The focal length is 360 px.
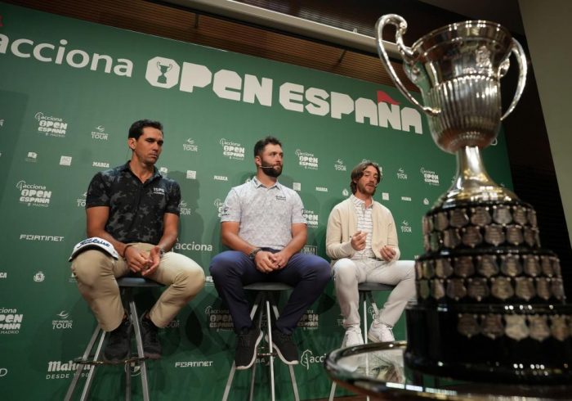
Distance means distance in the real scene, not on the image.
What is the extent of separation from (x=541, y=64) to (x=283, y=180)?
266 centimetres

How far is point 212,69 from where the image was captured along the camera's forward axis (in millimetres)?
3115

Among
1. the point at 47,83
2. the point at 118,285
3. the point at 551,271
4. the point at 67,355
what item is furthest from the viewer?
the point at 47,83

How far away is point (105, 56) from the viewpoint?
286 centimetres

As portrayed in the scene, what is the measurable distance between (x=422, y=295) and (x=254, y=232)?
180cm

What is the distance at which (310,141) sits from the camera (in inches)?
127

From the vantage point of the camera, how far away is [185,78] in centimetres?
301

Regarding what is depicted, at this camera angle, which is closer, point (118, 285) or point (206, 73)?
point (118, 285)

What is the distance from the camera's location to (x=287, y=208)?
8.24 ft

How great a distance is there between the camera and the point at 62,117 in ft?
8.54

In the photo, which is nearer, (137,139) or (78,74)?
(137,139)

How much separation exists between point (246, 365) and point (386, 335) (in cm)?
93

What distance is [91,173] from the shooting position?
8.34 feet

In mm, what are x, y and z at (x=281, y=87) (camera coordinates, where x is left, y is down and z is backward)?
(42, -1049, -3293)

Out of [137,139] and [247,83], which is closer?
[137,139]

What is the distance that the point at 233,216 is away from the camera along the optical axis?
7.76 ft

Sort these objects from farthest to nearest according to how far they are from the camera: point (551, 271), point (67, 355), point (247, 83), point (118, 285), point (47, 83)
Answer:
point (247, 83) → point (47, 83) → point (67, 355) → point (118, 285) → point (551, 271)

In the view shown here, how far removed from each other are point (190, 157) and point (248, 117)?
25.2 inches

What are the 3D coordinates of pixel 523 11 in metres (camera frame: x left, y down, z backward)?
(-2.38, -1.90, -3.56)

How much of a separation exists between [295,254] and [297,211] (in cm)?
45

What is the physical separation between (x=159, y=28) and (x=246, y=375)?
2.91 meters

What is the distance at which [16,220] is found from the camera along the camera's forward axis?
2.32 metres

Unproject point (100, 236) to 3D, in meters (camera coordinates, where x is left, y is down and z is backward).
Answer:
(1.03, 0.20, -1.96)
